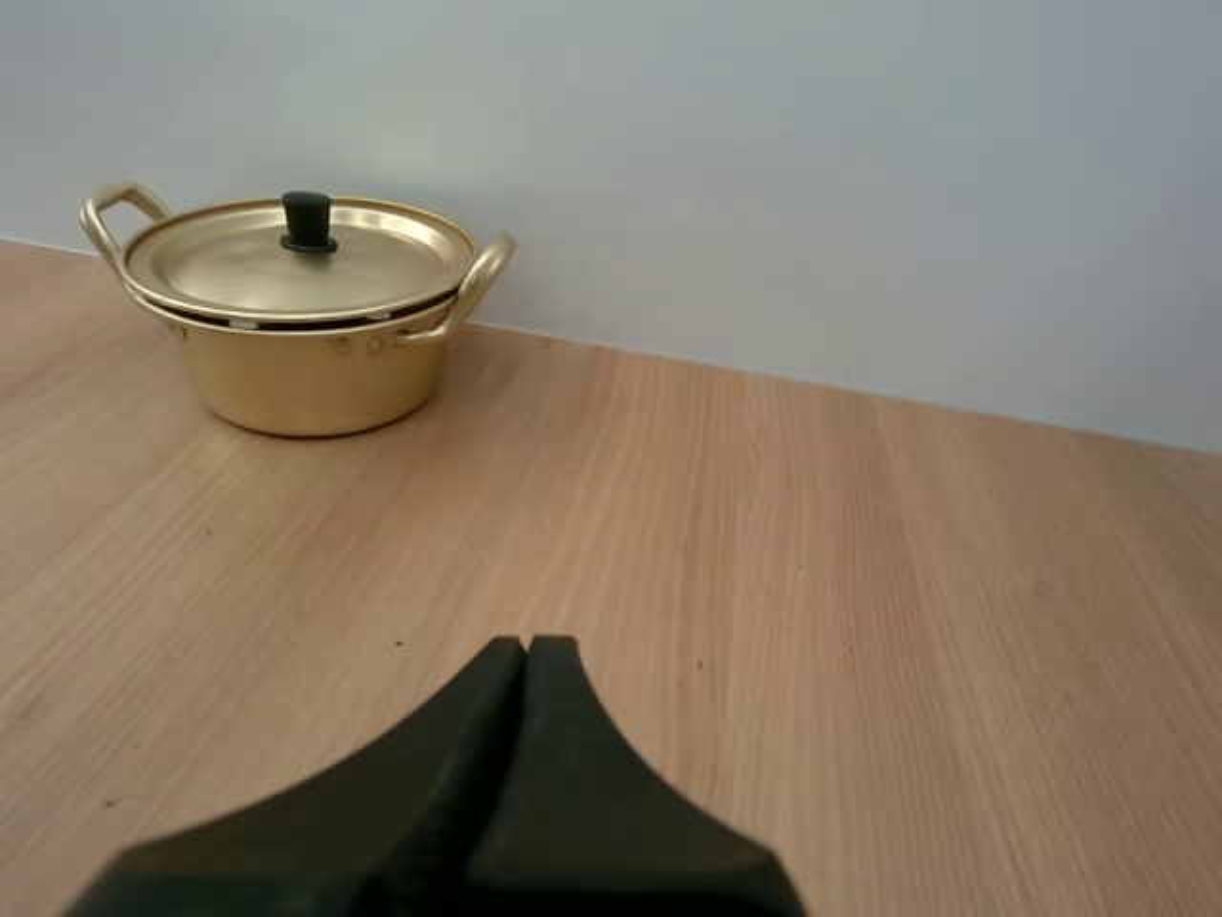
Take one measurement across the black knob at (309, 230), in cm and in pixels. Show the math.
Physical span: about 2.8 cm
Edges: (309, 193), (309, 253)
Apparent span = 253 - 193 = 60 px
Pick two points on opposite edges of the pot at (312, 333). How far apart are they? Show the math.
Physical span: about 11.7 cm
Edges: (277, 432), (301, 192)
Apparent span = sqrt((301 - 277)^2 + (432 - 192)^2) = 241 px
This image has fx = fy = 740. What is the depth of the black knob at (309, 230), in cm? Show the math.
Depth = focal length * physical span / apparent span = 740 * 2.8 / 60 = 34.5 cm
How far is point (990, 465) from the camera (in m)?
0.423
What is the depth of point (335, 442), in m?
0.371
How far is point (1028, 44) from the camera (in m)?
0.358
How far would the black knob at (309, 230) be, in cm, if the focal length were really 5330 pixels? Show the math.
Depth = focal length * physical span / apparent span = 5330 * 2.8 / 60 = 248.7 cm
